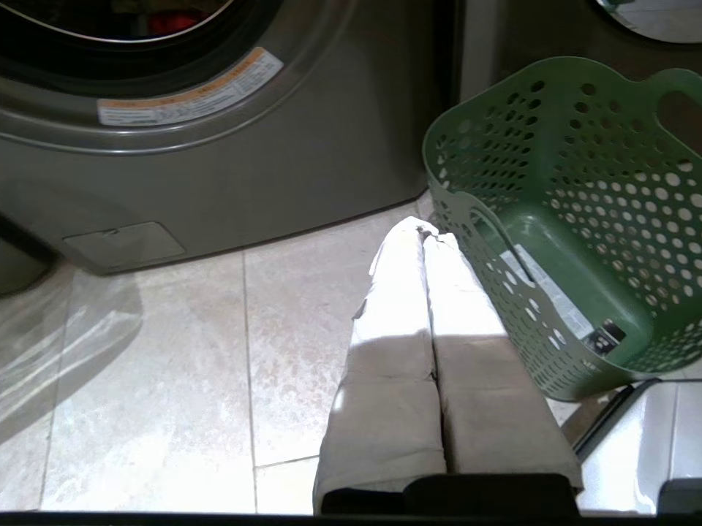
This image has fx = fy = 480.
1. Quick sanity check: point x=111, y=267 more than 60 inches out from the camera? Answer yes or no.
No.
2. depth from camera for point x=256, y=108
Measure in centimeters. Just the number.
60.5
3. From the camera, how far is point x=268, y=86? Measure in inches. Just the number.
23.4
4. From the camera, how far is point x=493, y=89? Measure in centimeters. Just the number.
56.8
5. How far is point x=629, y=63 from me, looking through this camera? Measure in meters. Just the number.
0.598
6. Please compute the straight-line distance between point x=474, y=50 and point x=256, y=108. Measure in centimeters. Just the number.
28.2
